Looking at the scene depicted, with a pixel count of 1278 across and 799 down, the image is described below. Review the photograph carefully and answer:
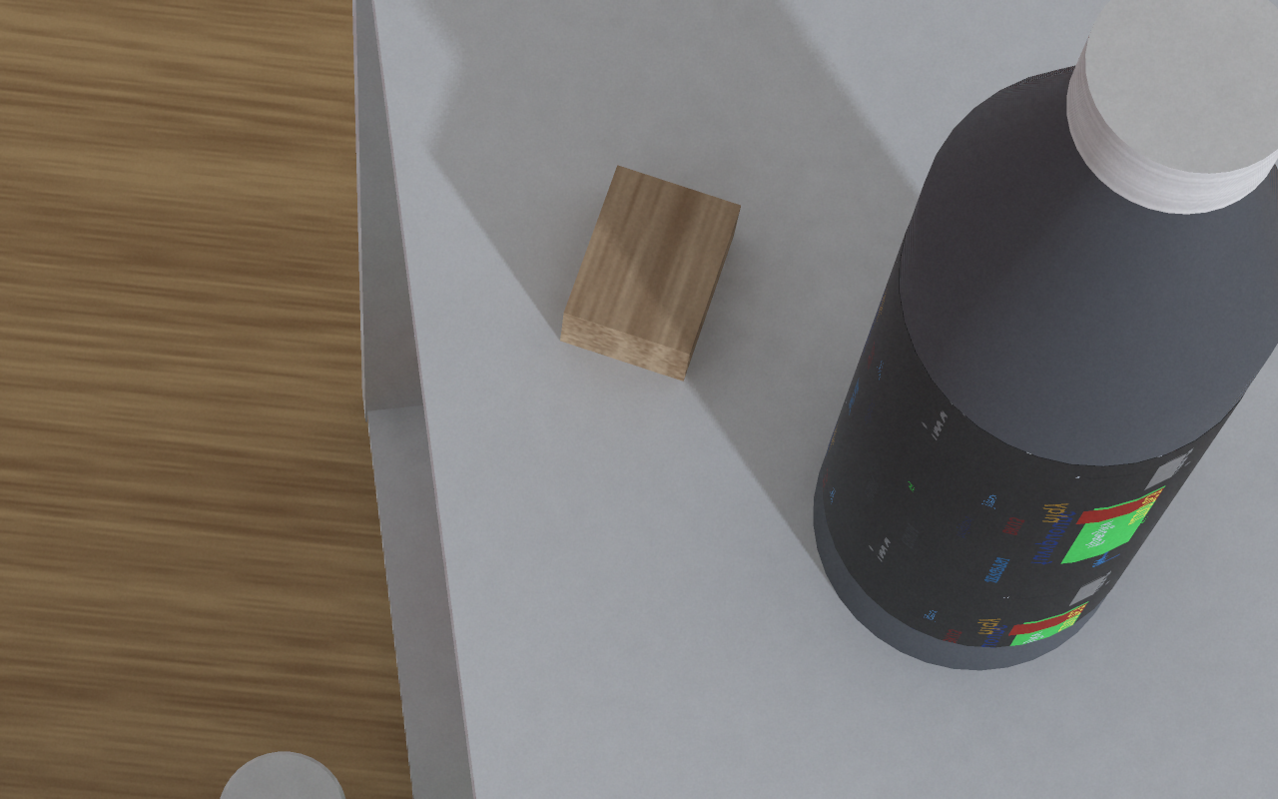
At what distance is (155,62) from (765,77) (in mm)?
391

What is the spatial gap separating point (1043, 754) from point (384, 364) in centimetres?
35.6

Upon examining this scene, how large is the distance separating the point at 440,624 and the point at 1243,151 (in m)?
0.517

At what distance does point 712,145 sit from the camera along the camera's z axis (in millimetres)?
628

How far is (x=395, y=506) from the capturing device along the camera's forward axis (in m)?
0.930

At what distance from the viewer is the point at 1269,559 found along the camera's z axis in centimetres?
60.6

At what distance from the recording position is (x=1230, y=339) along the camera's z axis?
468 millimetres

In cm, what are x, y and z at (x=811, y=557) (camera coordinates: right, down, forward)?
(3.2, 2.9, 60.0)

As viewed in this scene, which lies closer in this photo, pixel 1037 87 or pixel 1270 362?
pixel 1037 87

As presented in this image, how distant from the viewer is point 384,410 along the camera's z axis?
940 millimetres

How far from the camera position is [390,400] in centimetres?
93.4

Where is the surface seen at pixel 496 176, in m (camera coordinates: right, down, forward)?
(-0.027, -0.043, 0.623)

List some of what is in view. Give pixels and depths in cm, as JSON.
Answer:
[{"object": "bottle", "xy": [1059, 336], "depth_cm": 46.4}]

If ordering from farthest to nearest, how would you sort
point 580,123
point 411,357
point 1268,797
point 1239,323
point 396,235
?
1. point 411,357
2. point 396,235
3. point 580,123
4. point 1268,797
5. point 1239,323

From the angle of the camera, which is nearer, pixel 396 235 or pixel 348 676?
pixel 396 235

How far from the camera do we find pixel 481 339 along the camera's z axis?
0.611m

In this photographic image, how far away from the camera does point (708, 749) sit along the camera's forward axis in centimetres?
58.6

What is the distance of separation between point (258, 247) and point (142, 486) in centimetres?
8.2
